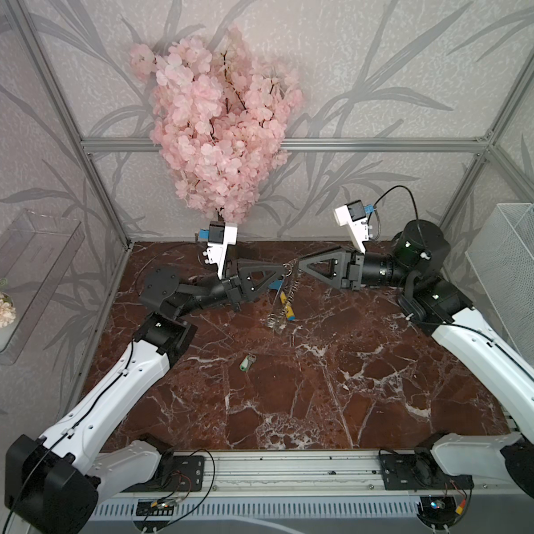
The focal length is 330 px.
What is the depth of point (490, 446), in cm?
51.9
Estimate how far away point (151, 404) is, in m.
0.86
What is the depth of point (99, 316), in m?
1.08
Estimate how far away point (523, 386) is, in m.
0.43
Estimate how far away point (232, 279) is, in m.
0.52
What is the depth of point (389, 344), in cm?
96.5
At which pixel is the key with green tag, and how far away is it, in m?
(248, 360), 0.929 m
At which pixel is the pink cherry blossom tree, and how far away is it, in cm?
(220, 135), 76.3 cm
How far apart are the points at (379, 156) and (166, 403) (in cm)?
94.9
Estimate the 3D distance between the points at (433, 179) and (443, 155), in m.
0.09
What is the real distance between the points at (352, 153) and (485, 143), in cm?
37.5
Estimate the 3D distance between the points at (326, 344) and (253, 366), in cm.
22.3
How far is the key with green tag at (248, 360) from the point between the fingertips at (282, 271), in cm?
44.4
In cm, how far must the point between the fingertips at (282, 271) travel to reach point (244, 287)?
7.2
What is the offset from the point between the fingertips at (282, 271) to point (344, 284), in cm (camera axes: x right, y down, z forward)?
10.2, 2.0, -3.0
